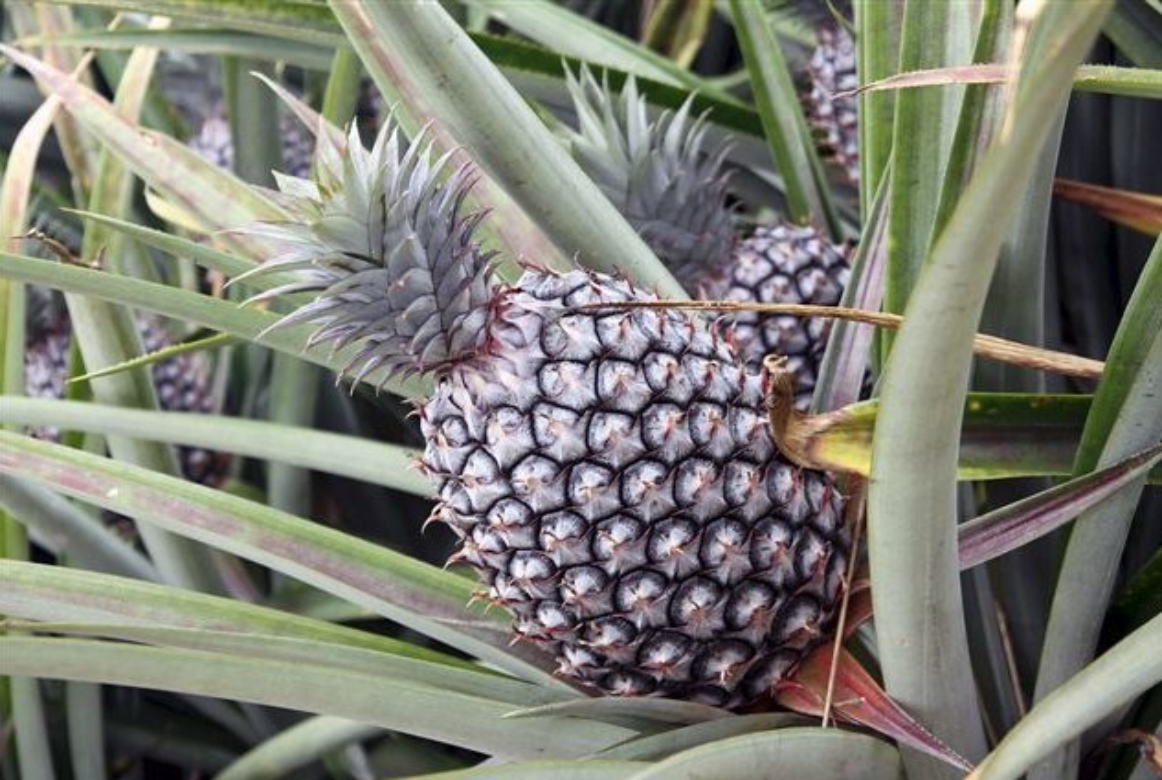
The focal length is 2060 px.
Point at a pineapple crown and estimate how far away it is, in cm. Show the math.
Location: (382, 256)
Opposite edges: (320, 134), (446, 367)
Size in pixels = sqrt((446 - 320)^2 + (367 - 134)^2) = 265 px
True size ≈ 9.1 cm
Depth = focal length * true size / size in pixels = 2060 * 9.1 / 265 = 70.7 cm
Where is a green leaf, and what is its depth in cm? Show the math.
Location: (314, 656)
Opposite edges: (11, 628), (579, 694)
Size in pixels = sqrt((579 - 11)^2 + (694 - 628)^2) = 572 px
True size ≈ 19.9 cm
Depth = focal length * true size / size in pixels = 2060 * 19.9 / 572 = 71.7 cm
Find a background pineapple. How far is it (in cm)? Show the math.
Location: (705, 224)
Opposite edges: (569, 78), (823, 349)
Size in pixels = sqrt((823 - 569)^2 + (349 - 78)^2) = 371 px
True size ≈ 16.6 cm
Depth = focal length * true size / size in pixels = 2060 * 16.6 / 371 = 92.2 cm
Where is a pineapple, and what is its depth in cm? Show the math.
Location: (571, 441)
Opposite edges: (285, 177), (797, 661)
Size in pixels = sqrt((797 - 285)^2 + (661 - 177)^2) = 705 px
True size ≈ 24.4 cm
Depth = focal length * true size / size in pixels = 2060 * 24.4 / 705 = 71.3 cm
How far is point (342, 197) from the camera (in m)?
0.69
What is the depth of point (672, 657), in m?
0.72
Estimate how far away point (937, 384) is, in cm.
58.2
